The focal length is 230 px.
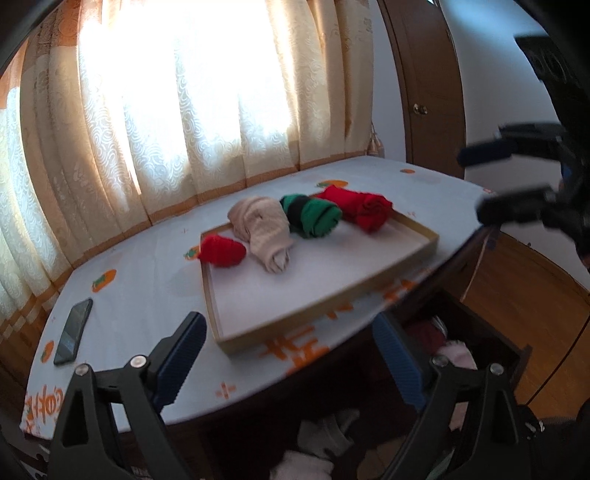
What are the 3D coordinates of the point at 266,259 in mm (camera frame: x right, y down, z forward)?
(-28, 9, 279)

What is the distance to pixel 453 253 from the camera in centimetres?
24.3

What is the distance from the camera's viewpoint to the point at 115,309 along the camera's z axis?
27.2 centimetres

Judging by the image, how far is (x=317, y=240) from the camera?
329 millimetres

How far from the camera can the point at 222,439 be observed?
0.224 m

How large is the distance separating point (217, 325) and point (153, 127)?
51.0cm

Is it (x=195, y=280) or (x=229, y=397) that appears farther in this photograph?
(x=195, y=280)

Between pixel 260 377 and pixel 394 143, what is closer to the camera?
pixel 260 377

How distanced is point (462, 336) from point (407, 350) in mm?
290

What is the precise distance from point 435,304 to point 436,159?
1125 mm

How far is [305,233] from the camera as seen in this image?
1.159ft

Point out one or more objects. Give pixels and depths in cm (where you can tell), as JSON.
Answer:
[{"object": "table", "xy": [147, 295], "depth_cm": 29.1}, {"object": "dark phone", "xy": [73, 332]}, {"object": "beige roll", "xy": [263, 229], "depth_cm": 29.7}, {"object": "drawer", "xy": [512, 350]}, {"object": "larger red roll", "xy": [359, 206], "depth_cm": 31.8}, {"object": "shallow tray", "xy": [427, 243], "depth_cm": 23.4}]

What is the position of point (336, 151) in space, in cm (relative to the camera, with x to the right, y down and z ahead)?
(16.2, -33.8, 69.5)

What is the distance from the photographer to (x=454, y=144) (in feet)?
3.499

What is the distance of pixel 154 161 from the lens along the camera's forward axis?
1.529 ft

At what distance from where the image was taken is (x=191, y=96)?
435mm

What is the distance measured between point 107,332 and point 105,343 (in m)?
0.024

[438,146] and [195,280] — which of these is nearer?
[195,280]
